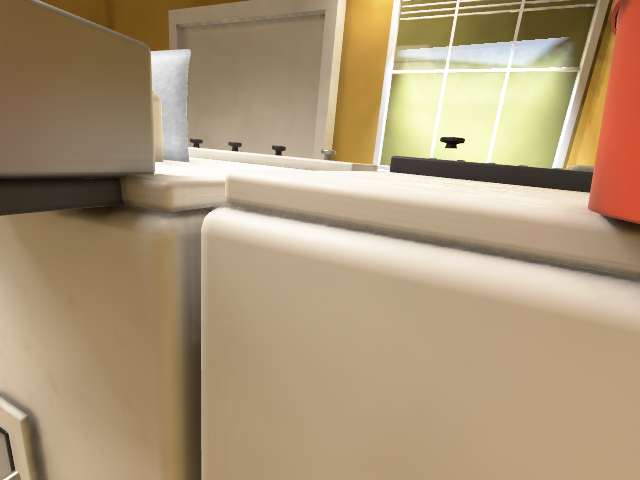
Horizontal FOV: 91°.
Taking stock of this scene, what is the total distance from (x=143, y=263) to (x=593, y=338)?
37.7 centimetres

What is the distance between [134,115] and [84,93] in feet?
0.172

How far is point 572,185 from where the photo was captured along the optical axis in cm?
70.8

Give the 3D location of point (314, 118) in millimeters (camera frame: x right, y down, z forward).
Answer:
(-41, -915, 2368)

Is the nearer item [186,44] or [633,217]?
[633,217]

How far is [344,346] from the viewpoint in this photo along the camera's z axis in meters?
0.251

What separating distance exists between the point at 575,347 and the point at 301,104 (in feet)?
8.118

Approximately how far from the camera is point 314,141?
2340 millimetres

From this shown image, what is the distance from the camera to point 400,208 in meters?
0.233

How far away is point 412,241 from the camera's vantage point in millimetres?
235

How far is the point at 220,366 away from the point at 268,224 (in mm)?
156

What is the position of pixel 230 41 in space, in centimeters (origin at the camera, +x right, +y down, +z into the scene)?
(-71.9, -159.5, 252.8)

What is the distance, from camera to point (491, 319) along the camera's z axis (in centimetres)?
20.3

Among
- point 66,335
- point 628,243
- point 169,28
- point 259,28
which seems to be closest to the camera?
point 628,243

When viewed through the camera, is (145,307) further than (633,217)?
Yes

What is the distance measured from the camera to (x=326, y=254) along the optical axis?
244 mm

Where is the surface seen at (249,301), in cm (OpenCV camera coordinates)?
(-6.3, 5.5, 28.2)

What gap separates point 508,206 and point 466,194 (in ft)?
0.174

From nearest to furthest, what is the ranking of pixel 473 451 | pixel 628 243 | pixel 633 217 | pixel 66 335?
pixel 633 217 < pixel 628 243 < pixel 473 451 < pixel 66 335

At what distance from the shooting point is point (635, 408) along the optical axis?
181 mm

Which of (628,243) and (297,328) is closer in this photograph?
(628,243)

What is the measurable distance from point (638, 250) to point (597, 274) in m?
0.023

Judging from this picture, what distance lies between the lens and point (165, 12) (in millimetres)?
2895
